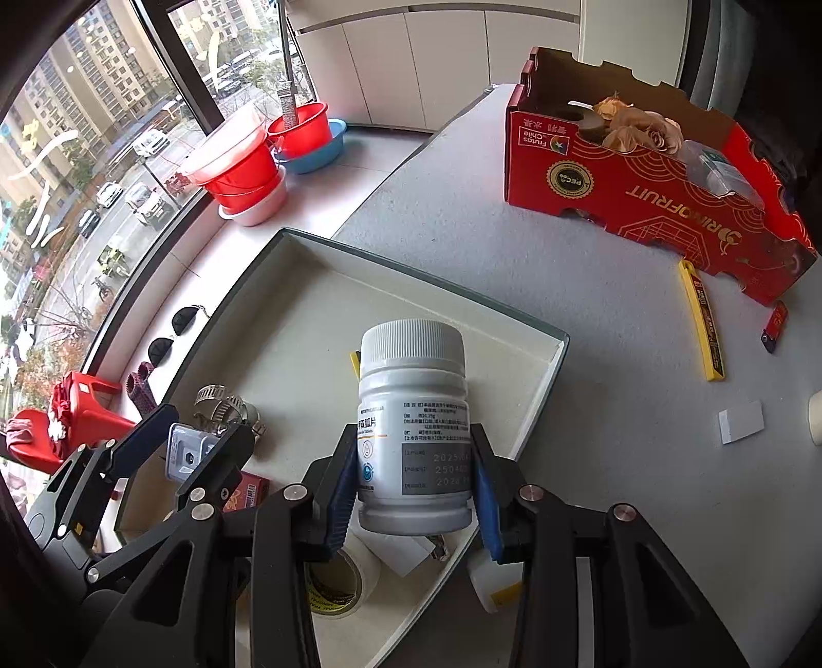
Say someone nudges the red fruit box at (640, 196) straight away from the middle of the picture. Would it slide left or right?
right
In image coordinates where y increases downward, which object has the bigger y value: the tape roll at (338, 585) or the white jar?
the tape roll
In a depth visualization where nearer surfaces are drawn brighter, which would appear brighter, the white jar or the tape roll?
the white jar
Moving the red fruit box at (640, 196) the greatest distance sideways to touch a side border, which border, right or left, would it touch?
left
